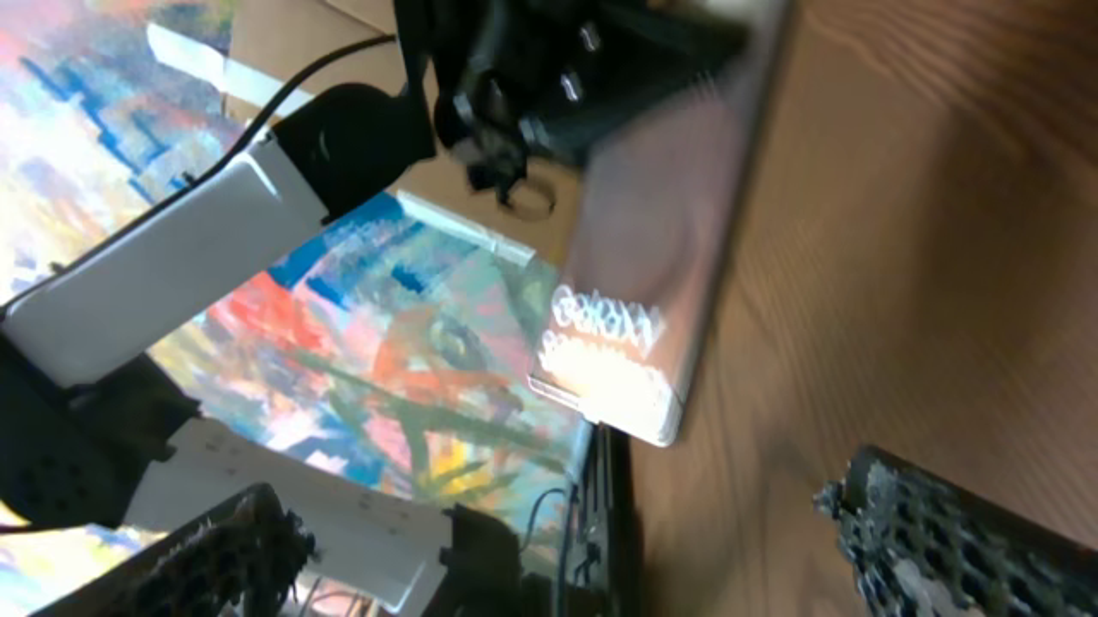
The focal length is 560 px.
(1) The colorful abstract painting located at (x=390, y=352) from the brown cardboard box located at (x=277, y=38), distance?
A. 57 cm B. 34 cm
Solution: A. 57 cm
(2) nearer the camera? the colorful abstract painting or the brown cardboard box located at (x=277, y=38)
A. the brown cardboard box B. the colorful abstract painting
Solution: A. the brown cardboard box
